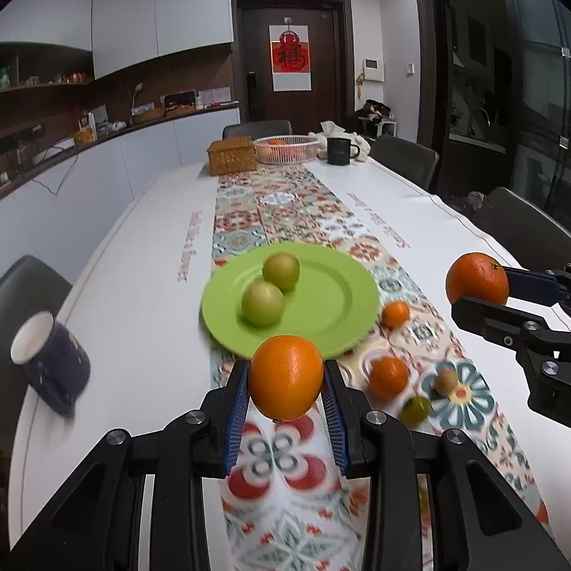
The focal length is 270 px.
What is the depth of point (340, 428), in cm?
7.6
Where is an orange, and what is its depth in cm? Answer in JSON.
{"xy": [287, 363], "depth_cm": 9.7}
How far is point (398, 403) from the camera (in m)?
0.231
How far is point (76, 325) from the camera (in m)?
0.333
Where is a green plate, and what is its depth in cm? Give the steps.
Location: (333, 302)
Edges: (201, 300), (378, 300)
Span in the image = 378 − 201 = 177 px
Actual span ≈ 21.6 cm
Depth = focal length × actual span ÷ span in the image = 270 × 21.6 ÷ 177 = 32.9 cm
